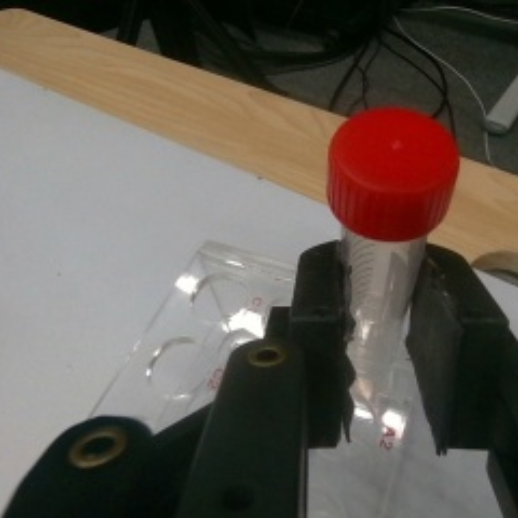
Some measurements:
1. How wide should I open the fingers to get around the red cap @ [393, 154]?
1.7 centimetres
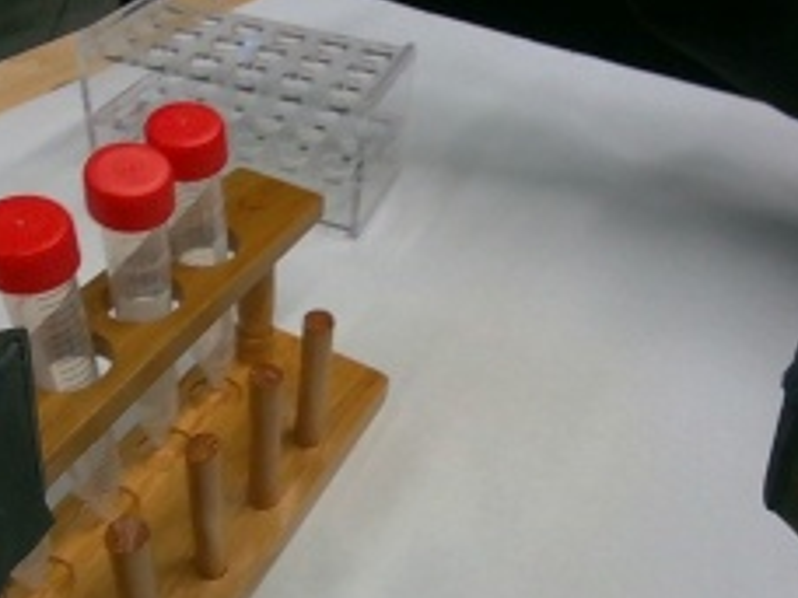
2. How wide should I open the fingers to get around the red screw cap @ [127, 169]?
1.9 centimetres
